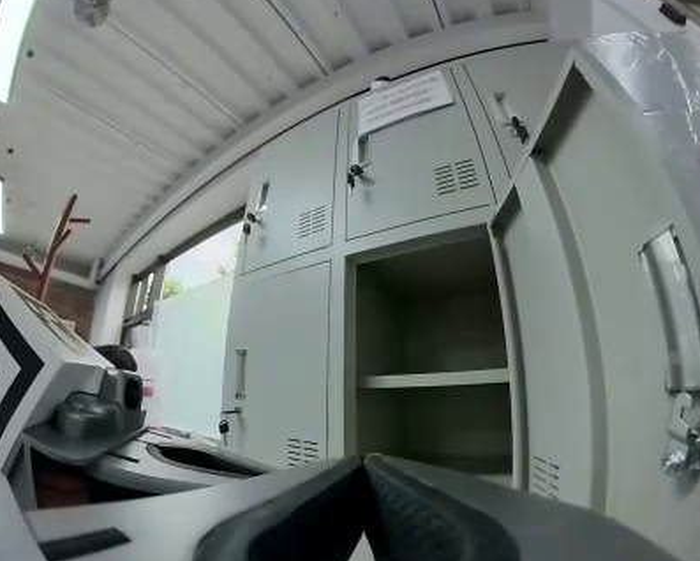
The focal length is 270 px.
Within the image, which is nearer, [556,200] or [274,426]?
[556,200]

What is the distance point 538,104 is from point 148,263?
3980 mm

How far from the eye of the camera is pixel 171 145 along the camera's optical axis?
74.19 inches

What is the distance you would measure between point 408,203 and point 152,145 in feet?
7.857

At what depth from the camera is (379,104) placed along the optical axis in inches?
23.25

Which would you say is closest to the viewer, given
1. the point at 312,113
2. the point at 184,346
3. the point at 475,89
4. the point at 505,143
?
the point at 505,143

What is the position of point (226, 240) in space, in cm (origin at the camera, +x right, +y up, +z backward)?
(-109.8, 37.4, -230.4)

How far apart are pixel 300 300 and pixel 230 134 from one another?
6.560 feet

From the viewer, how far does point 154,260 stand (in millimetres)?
3007

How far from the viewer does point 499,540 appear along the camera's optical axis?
0.120 feet

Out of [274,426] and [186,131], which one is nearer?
[274,426]

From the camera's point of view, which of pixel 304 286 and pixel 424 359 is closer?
pixel 304 286

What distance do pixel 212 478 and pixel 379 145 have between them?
0.592 meters

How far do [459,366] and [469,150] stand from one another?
1.733 ft

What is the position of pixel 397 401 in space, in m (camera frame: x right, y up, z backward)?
(0.122, -0.308, -0.628)

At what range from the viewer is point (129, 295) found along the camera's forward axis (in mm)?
3191

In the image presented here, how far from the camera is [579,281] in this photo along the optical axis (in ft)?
0.599

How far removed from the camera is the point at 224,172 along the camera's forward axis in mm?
1960

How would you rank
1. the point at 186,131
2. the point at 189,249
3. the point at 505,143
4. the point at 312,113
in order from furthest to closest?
the point at 189,249
the point at 186,131
the point at 312,113
the point at 505,143

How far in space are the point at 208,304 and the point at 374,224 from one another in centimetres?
200.2

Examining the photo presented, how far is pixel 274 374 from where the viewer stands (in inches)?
18.42

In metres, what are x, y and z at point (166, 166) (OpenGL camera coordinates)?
(-1.598, 1.042, -2.075)

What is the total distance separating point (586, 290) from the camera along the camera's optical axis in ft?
0.584
